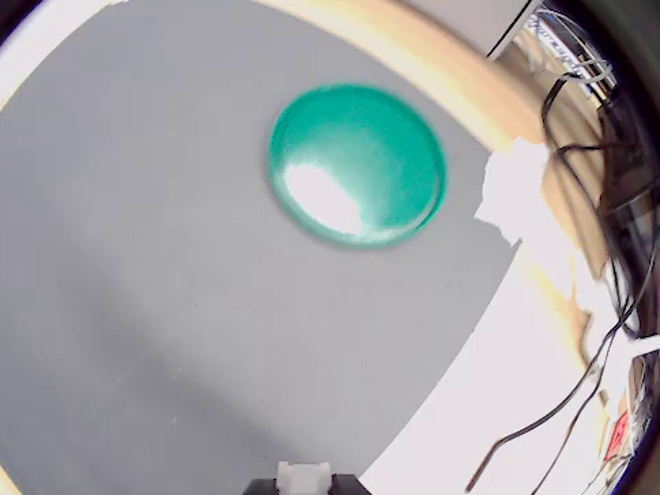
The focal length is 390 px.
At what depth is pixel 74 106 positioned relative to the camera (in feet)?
0.543

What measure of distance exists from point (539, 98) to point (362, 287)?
227 mm

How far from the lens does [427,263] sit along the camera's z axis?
174 millimetres

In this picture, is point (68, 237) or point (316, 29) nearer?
point (68, 237)

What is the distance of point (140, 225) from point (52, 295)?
0.064 meters

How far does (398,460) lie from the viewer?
152 mm

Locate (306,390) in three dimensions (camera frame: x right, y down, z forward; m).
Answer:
(-0.009, 0.060, 0.154)

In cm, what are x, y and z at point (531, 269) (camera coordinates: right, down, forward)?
(11.5, 1.0, 18.4)

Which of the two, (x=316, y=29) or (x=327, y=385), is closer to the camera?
(x=327, y=385)

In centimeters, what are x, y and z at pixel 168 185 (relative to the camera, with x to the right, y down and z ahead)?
(-7.4, -3.0, 16.3)

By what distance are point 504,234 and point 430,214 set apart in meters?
0.049

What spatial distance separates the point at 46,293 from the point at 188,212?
0.090m

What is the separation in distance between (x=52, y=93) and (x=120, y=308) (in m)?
0.179

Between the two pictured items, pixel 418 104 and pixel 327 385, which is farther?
pixel 418 104

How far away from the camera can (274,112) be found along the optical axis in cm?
17.8

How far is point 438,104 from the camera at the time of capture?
0.197 metres

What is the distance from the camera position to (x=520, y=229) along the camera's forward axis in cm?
18.8

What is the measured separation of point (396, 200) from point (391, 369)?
76 mm

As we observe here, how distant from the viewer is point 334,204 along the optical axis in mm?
170

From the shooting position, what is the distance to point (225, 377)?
15.0cm

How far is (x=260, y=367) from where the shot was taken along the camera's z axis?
6.02 inches
